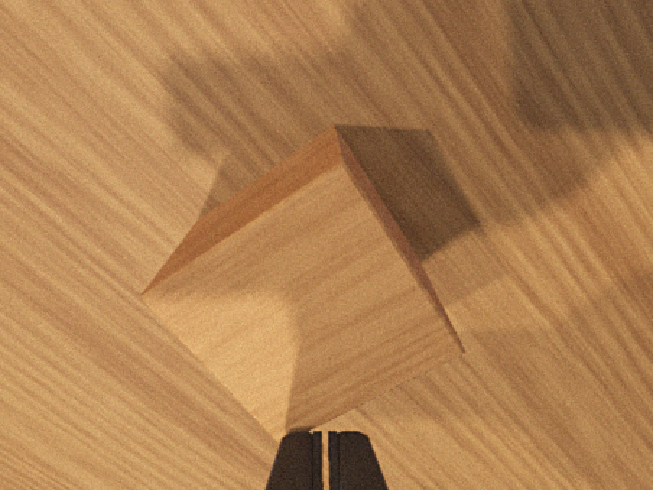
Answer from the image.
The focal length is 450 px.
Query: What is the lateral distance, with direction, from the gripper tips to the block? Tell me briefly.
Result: About 0.4 centimeters left.
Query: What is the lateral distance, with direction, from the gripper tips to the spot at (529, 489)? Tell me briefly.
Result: About 7.4 centimeters right.
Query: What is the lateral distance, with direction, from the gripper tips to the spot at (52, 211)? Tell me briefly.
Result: About 7.1 centimeters left.
